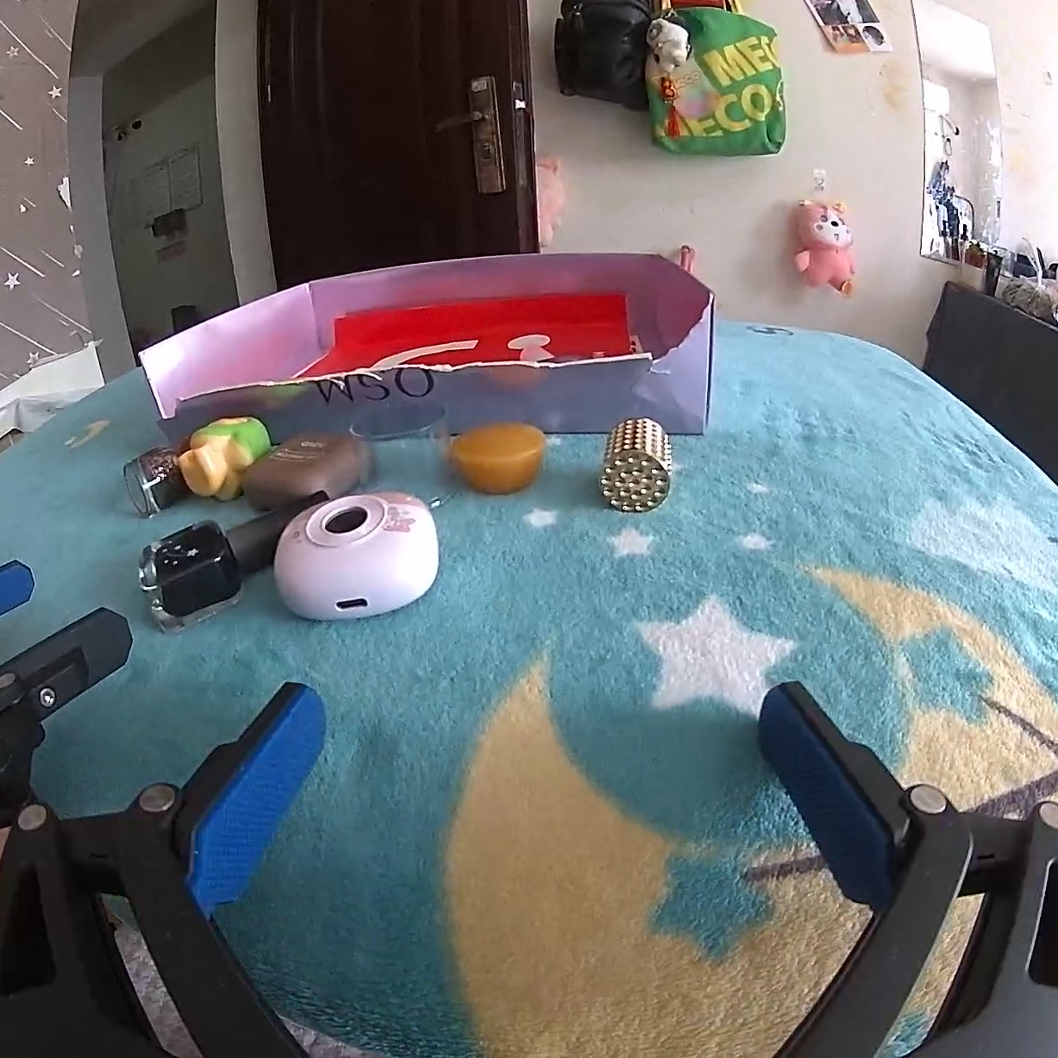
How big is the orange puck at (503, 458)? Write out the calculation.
True size ≈ 3.7 cm
Endpoints: (447, 458), (543, 458)
Apparent size = 543 - 447 = 96 px
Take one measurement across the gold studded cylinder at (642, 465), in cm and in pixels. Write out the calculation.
True size ≈ 2.3 cm
Endpoints: (604, 461), (671, 469)
Apparent size = sqrt((671 - 604)^2 + (469 - 461)^2) = 67 px
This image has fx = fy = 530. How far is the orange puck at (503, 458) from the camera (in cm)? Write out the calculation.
Distance from the camera = focal length * true size / apparent size = 530 * 3.7 / 96 = 20.4 cm
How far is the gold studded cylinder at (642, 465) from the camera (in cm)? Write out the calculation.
Distance from the camera = focal length * true size / apparent size = 530 * 2.3 / 67 = 18.2 cm
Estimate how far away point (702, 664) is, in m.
0.125
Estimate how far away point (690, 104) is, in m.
0.809
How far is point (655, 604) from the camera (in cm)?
14.5
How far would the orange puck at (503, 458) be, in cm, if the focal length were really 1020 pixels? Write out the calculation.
Distance from the camera = focal length * true size / apparent size = 1020 * 3.7 / 96 = 39.3 cm
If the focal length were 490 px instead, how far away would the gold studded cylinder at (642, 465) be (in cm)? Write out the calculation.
Distance from the camera = focal length * true size / apparent size = 490 * 2.3 / 67 = 16.8 cm
